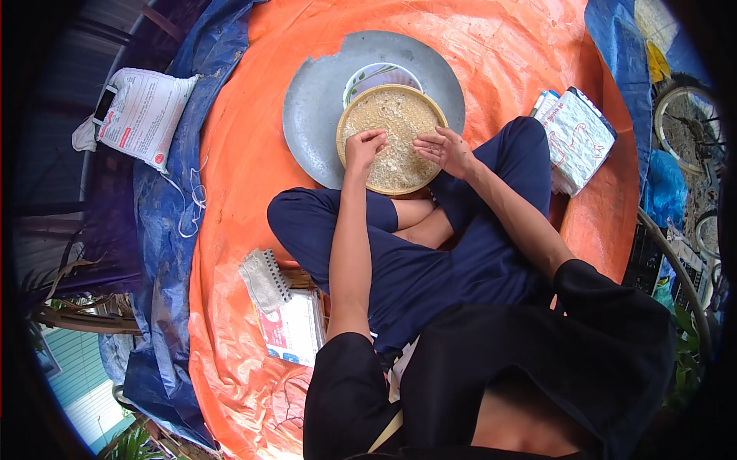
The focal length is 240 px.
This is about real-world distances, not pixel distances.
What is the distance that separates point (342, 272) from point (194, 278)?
727 mm

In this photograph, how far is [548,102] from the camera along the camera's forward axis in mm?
487

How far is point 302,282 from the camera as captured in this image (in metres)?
0.649

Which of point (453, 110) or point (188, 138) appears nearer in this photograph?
point (453, 110)

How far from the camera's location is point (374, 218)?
0.526 m

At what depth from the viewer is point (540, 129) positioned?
0.423m

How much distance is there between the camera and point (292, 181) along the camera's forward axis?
0.639 meters

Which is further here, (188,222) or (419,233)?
(188,222)

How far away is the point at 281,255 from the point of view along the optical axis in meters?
0.635

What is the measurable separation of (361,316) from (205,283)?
78.5 cm

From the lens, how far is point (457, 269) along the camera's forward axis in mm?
405

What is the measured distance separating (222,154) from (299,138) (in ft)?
1.107

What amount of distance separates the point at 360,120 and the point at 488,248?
40.6 centimetres

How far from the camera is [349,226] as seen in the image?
1.375ft

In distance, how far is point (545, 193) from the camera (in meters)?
0.403

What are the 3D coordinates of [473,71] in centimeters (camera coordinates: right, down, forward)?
(28.0, -44.0, 54.2)

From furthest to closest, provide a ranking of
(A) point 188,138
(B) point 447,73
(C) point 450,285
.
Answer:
1. (A) point 188,138
2. (B) point 447,73
3. (C) point 450,285

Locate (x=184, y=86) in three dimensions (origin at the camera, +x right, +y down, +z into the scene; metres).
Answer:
(-0.771, -0.543, 0.586)

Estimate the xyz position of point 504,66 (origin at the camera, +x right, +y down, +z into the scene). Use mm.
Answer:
(387, -475, 524)

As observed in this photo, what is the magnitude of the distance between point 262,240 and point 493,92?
0.801 metres

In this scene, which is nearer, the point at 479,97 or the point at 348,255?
the point at 348,255

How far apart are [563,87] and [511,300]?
2.403 feet

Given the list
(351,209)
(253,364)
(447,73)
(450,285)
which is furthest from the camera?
(253,364)
